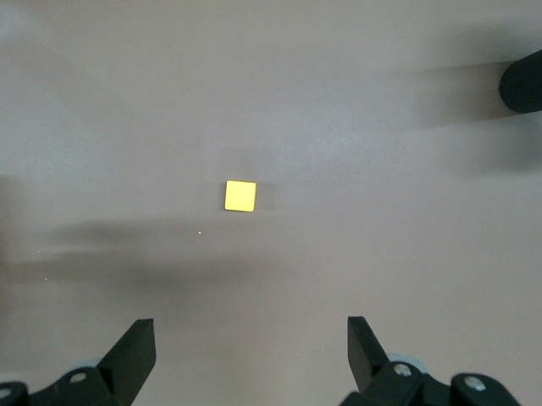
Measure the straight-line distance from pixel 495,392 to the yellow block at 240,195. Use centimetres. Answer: About 47.2 cm apart.
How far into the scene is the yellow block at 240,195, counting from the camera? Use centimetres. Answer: Its depth is about 54.5 cm.
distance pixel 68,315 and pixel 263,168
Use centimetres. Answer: Roughly 47.9 cm.
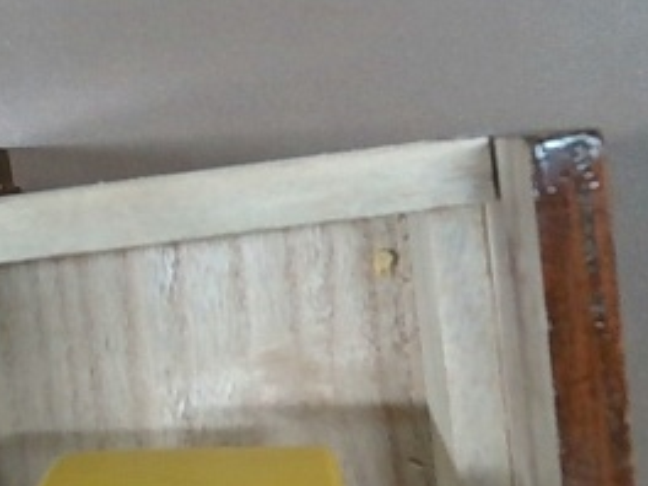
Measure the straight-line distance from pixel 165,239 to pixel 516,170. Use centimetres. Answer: About 5.4 cm apart.
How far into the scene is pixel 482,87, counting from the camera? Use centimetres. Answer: Its depth is about 30.0 cm.
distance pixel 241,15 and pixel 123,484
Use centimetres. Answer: Roughly 18.6 cm.
